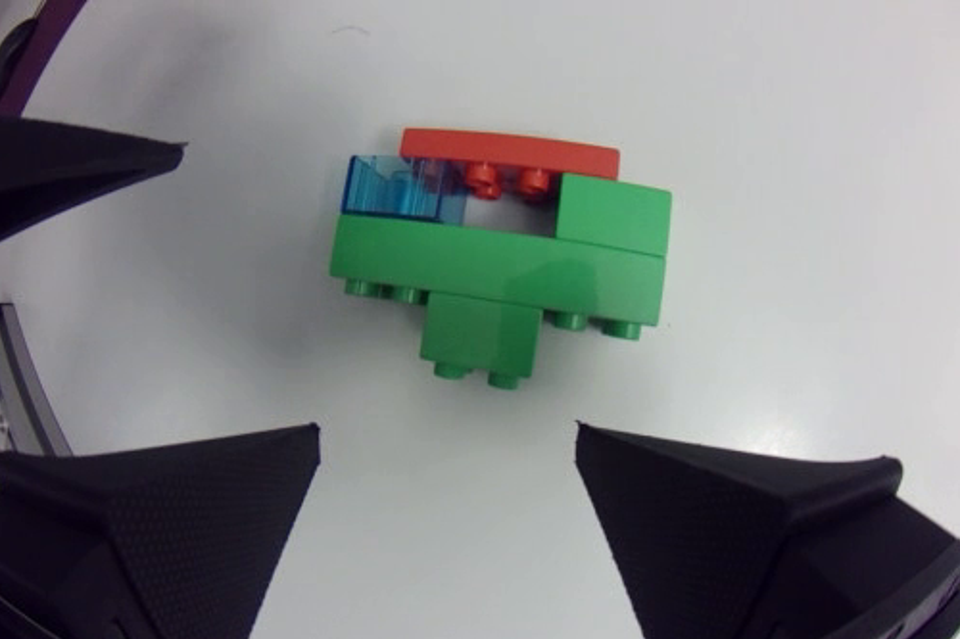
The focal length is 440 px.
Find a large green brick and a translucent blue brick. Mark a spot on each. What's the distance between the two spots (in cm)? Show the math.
Large green brick: pixel (553, 275), depth: about 11.3 cm
Translucent blue brick: pixel (404, 189), depth: about 12.4 cm
Difference in the image plane: about 4.9 cm
Depth difference = 12.4 - 11.3 = 1.1 cm
Straight-line distance = sqrt(difference in the image plane^2 + depth difference^2) = sqrt(4.9^2 + 1.1^2) = 5.0 cm
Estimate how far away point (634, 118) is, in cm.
13.5
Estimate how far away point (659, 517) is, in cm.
6.9
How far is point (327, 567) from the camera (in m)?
0.162
